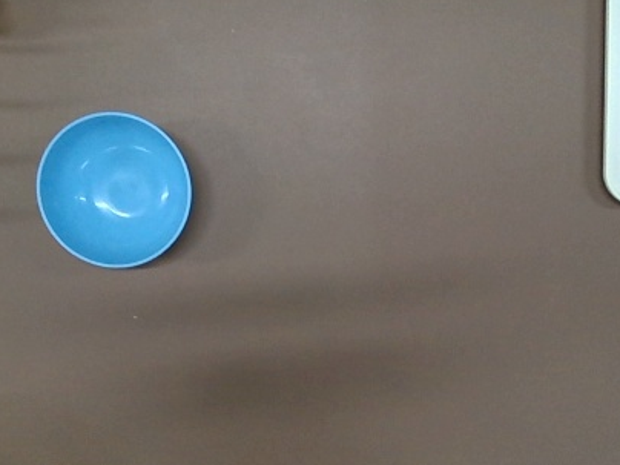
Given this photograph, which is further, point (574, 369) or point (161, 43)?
point (574, 369)

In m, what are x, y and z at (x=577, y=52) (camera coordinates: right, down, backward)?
(0.247, -0.165, -0.564)

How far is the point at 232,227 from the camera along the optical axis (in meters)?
0.57

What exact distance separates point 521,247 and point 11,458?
552mm

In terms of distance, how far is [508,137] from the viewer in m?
0.57

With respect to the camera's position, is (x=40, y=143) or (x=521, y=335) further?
(x=521, y=335)

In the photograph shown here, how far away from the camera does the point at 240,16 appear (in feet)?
1.80

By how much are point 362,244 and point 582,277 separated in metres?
0.22

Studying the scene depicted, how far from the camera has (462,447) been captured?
1.967 feet

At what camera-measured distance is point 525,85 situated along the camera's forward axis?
0.56 metres

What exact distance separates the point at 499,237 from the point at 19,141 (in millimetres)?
465

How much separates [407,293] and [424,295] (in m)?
0.02

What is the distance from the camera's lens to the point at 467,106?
0.56m

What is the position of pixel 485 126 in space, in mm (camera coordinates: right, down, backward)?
(164, -98, -568)

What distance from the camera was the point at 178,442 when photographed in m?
0.59

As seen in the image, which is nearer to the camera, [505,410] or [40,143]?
[40,143]

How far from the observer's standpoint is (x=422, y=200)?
572mm
